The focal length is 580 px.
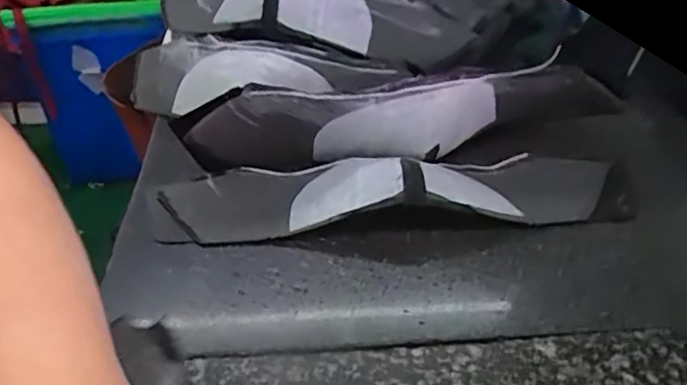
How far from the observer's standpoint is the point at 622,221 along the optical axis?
378mm

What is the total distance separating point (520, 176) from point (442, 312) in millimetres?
140

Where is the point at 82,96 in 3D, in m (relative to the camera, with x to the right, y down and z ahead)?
(-0.682, -0.251, 1.524)

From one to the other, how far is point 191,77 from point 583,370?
1.178 feet

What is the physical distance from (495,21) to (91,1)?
1.30 m

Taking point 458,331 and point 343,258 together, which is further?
point 343,258

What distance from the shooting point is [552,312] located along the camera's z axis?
0.31 m

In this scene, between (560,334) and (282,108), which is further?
(282,108)

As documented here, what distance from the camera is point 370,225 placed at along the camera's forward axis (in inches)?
14.55

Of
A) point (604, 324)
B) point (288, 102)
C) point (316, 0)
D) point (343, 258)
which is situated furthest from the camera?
point (316, 0)

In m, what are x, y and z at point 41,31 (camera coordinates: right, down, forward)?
(-0.785, -0.419, 1.520)

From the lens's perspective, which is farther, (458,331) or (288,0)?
(288,0)

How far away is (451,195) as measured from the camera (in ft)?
1.21

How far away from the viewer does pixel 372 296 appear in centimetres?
33.3

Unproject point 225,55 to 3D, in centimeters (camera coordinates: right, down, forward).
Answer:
(-9.4, -11.0, 46.5)

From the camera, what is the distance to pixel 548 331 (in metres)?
0.30

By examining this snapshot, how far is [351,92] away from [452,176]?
91mm

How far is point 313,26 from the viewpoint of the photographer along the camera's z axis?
0.51m

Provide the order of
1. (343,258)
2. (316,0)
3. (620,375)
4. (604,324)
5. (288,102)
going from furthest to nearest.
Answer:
(316,0)
(288,102)
(343,258)
(604,324)
(620,375)

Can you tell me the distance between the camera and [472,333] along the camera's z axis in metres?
0.31

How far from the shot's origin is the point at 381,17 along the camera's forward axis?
484mm

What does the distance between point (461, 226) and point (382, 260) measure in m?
0.06

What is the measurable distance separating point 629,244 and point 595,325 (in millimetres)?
77
